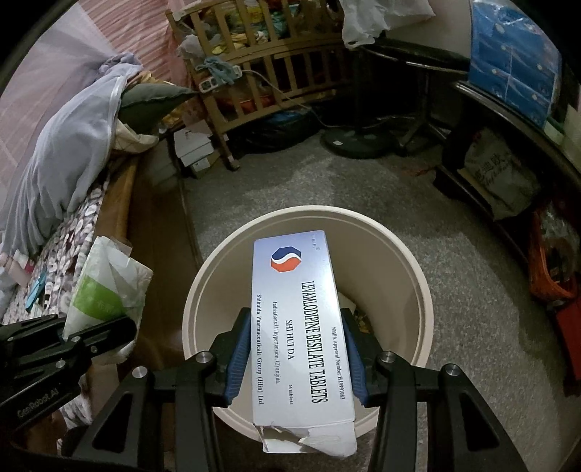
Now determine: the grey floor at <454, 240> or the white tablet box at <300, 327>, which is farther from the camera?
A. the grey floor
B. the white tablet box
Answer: A. the grey floor
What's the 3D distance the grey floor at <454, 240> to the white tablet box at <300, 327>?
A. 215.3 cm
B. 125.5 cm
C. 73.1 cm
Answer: C. 73.1 cm
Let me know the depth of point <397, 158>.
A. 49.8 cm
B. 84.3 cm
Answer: B. 84.3 cm
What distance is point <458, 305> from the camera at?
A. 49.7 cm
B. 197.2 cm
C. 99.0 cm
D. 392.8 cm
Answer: A. 49.7 cm
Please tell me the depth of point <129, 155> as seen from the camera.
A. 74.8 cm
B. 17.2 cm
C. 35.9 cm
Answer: C. 35.9 cm
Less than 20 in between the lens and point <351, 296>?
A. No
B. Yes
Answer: B. Yes
